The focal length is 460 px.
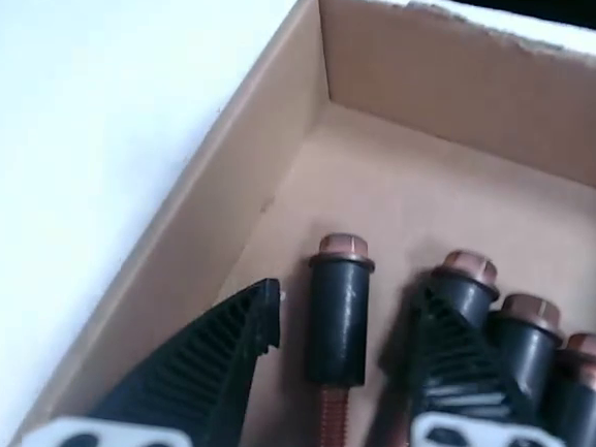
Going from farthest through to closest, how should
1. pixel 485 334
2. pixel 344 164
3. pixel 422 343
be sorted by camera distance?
1. pixel 344 164
2. pixel 485 334
3. pixel 422 343

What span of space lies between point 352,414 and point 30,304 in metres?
0.113

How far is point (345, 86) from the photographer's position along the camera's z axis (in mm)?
182

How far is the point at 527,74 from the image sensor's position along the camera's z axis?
0.146m

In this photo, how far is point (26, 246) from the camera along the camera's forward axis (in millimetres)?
170

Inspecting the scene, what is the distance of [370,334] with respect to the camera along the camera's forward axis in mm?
149

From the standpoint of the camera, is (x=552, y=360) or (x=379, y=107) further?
(x=379, y=107)

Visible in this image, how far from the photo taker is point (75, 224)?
173 millimetres

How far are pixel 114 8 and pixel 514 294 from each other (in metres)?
0.210

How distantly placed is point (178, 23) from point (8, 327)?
5.64 inches

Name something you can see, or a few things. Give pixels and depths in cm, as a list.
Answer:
- copper bolt (344, 247): 14.3 cm
- cardboard box (205, 213): 13.9 cm
- black sleeve (341, 311): 13.6 cm

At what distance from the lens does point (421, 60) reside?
0.159 meters

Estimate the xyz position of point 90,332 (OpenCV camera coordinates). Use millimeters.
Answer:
(-50, 26, 114)

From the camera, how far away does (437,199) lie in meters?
0.168

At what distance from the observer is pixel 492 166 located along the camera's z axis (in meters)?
0.172

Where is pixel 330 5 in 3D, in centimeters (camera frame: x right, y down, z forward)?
(1.1, -7.3, 15.8)

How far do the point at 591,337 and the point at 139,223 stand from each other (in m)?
0.149

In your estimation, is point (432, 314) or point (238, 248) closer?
point (432, 314)
